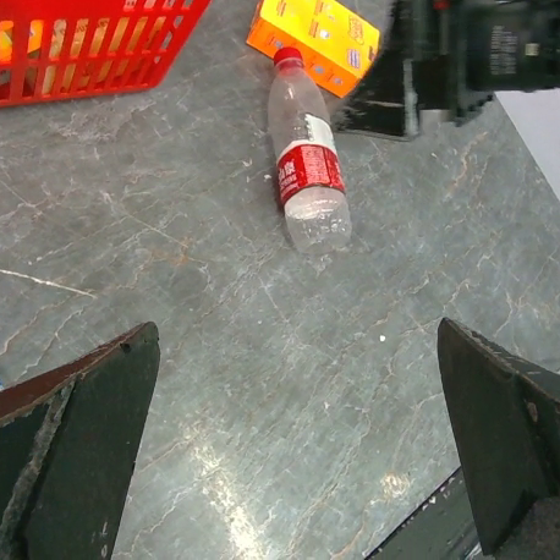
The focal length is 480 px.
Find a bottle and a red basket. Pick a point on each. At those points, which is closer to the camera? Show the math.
Bottle: at (313, 199), depth ≈ 43.9 cm
Red basket: at (49, 37), depth ≈ 32.5 cm
Comparison: 32.5 < 43.9
Closer to the camera: red basket
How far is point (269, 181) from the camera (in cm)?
49.2
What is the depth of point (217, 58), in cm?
51.8
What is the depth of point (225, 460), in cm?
37.3
